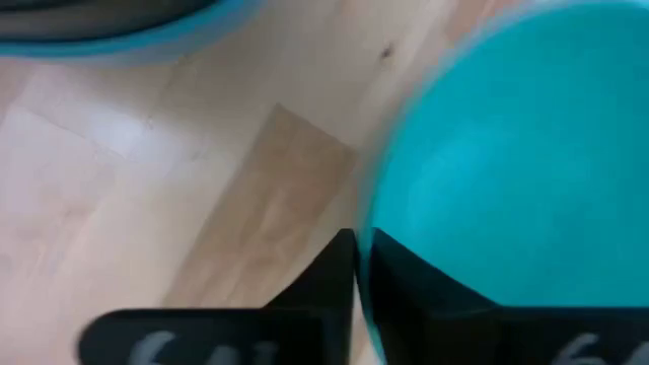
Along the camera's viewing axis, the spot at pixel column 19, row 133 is 5.0 in out.
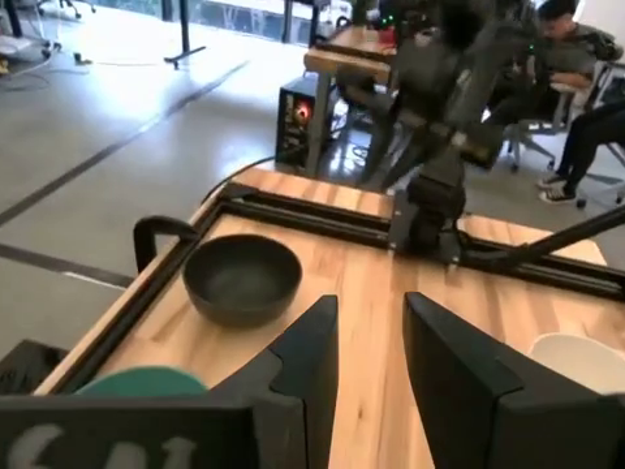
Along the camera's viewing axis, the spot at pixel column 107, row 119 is 116.3 in out.
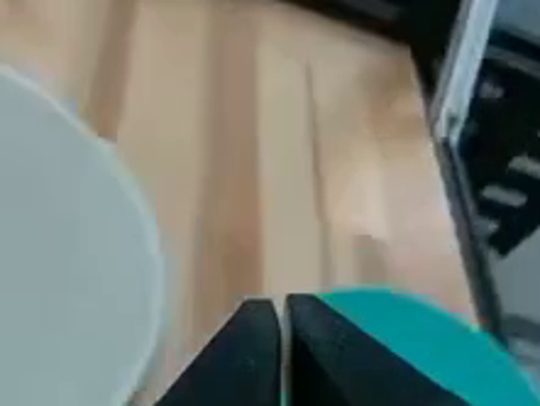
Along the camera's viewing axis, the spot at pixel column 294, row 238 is 18.1 in out.
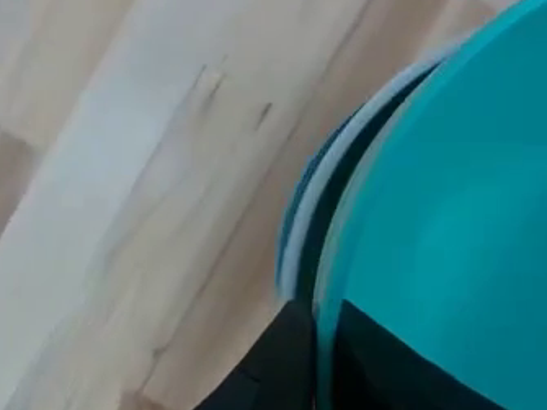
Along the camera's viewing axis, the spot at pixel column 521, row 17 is 4.1 in out.
